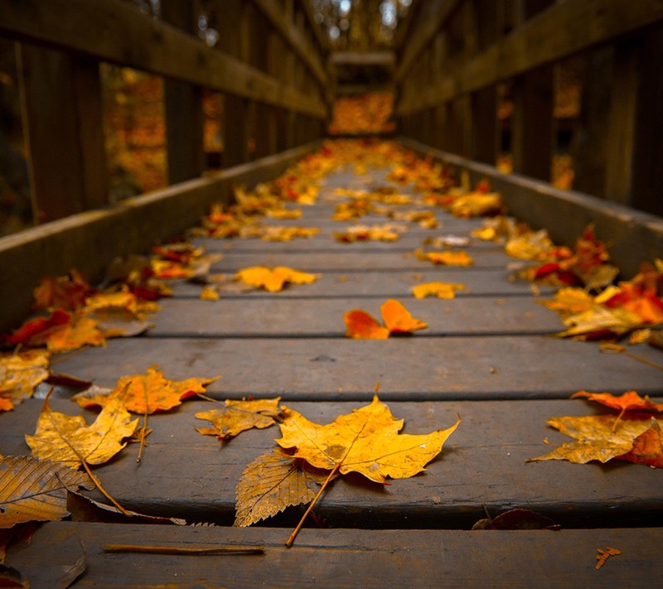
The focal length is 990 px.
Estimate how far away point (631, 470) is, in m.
0.691
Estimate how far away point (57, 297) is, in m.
1.057
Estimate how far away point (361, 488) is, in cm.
67.2
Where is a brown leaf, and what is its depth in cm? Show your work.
Location: (273, 486)
Endpoints: (235, 505), (326, 472)
Apparent size = sqrt((326 - 235)^2 + (505 - 472)^2) = 97 px
Real size ≈ 6.5 cm
Depth = focal length * real size / apparent size = 990 * 6.5 / 97 = 66.3 cm
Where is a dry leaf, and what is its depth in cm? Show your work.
Location: (362, 443)
Endpoints: (276, 440), (440, 450)
Apparent size = sqrt((440 - 276)^2 + (450 - 440)^2) = 164 px
Real size ≈ 12.0 cm
Depth = focal length * real size / apparent size = 990 * 12.0 / 164 = 72.4 cm
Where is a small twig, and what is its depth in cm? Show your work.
Location: (183, 549)
Endpoints: (104, 547), (263, 549)
Apparent size = sqrt((263 - 104)^2 + (549 - 547)^2) = 159 px
Real size ≈ 9.8 cm
Depth = focal length * real size / apparent size = 990 * 9.8 / 159 = 61.0 cm
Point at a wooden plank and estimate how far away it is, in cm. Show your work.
Location: (334, 311)
Endpoints: (155, 317), (556, 314)
Apparent size = sqrt((556 - 155)^2 + (317 - 314)^2) = 401 px
Real size ≈ 43.9 cm
Depth = focal length * real size / apparent size = 990 * 43.9 / 401 = 108.4 cm
